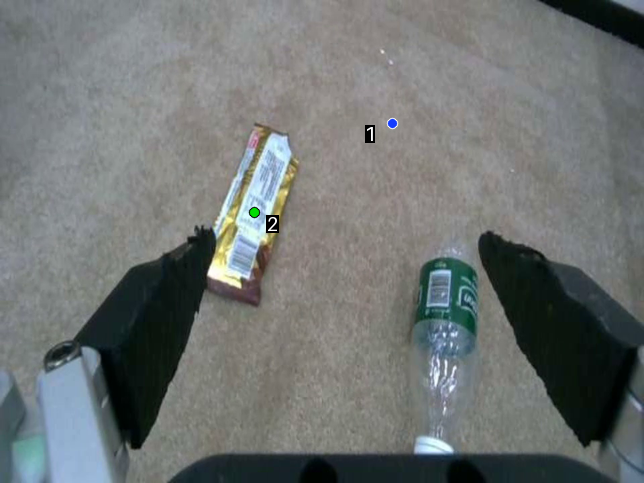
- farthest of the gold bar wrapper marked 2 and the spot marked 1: The spot marked 1.
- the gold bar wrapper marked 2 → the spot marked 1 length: 26.3cm.
